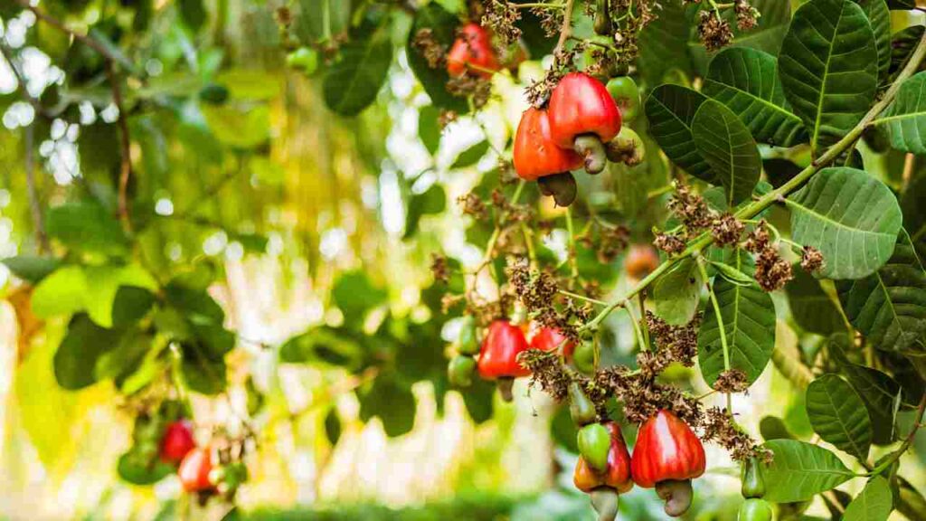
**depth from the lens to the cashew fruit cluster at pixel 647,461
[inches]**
About 47 in

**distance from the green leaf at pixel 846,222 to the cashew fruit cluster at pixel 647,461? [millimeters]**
About 266 mm

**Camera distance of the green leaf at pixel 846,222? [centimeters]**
About 116 cm

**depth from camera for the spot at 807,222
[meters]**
About 1.19 m

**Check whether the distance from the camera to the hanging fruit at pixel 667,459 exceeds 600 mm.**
Yep

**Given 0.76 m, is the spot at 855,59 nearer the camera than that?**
Nope

